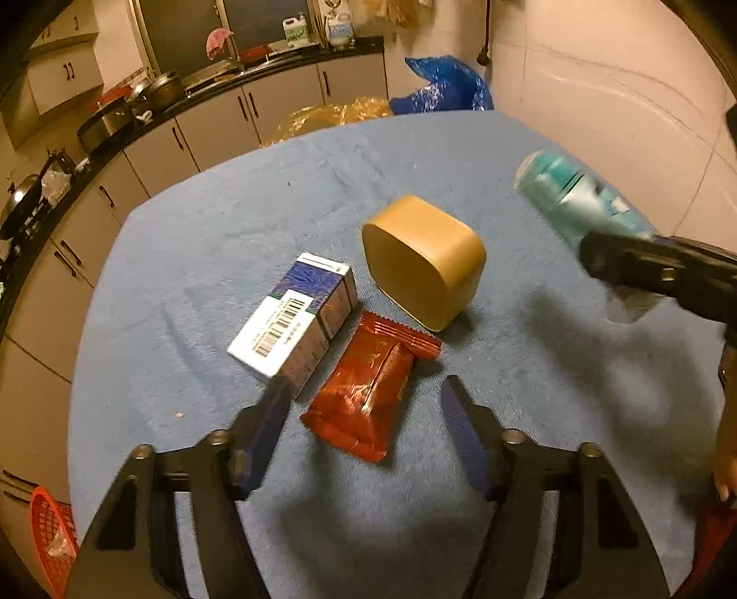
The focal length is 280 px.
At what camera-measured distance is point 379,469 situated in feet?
0.41

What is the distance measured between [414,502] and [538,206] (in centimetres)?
14.4

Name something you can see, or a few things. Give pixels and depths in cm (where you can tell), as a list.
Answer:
- red basket (49,539)
- tan rounded container (420,257): 12.2 cm
- red snack wrapper (369,396): 12.1 cm
- blue-and-white box (295,328): 13.8 cm

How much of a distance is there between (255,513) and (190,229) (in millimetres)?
286

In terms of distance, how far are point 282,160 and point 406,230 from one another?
28.5cm

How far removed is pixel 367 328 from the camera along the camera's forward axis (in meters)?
0.15

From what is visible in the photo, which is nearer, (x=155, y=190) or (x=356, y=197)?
(x=356, y=197)

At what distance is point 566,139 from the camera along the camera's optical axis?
0.39 meters

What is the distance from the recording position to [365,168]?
28.6 centimetres

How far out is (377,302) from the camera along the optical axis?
185mm

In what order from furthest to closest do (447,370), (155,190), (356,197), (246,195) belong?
1. (155,190)
2. (246,195)
3. (356,197)
4. (447,370)

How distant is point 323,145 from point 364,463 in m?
0.37

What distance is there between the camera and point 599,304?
162mm

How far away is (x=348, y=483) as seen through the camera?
0.12 meters

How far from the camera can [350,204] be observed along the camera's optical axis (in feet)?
0.82

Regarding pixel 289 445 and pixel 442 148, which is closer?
pixel 289 445

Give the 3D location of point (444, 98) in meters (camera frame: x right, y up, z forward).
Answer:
(0.194, 0.513, 0.541)

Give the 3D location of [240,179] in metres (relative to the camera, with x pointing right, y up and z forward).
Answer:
(-0.162, 0.164, 0.314)
